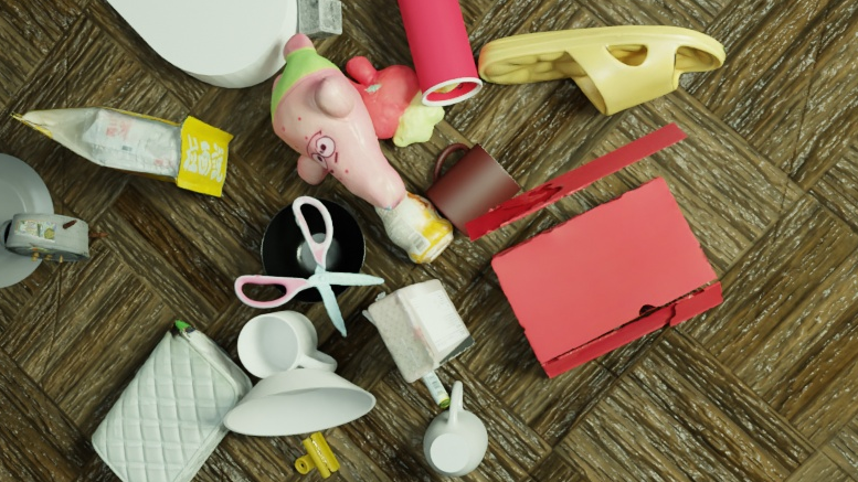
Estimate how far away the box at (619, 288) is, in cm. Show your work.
Edges: (517, 320), (695, 235)
Real span: about 23.8 cm
Span in the image = sqrt((695 - 517)^2 + (320 - 235)^2) = 197 px
Focal length: about 1010 px
Depth = focal length * real span / span in the image = 1010 * 23.8 / 197 = 122.0 cm
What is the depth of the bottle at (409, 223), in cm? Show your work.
Edges: (377, 207), (430, 262)
Real span: about 8.9 cm
Span in the image = sqrt((430 - 377)^2 + (262 - 207)^2) = 76 px
Depth = focal length * real span / span in the image = 1010 * 8.9 / 76 = 118.3 cm
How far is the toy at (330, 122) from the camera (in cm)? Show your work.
Edges: (293, 35), (382, 209)
Real span: about 22.3 cm
Span in the image = sqrt((382 - 293)^2 + (209 - 35)^2) = 195 px
Depth = focal length * real span / span in the image = 1010 * 22.3 / 195 = 115.5 cm
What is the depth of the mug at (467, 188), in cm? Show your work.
Edges: (445, 147), (498, 206)
Real span: about 9.1 cm
Span in the image = sqrt((498 - 445)^2 + (206 - 147)^2) = 79 px
Depth = focal length * real span / span in the image = 1010 * 9.1 / 79 = 116.3 cm
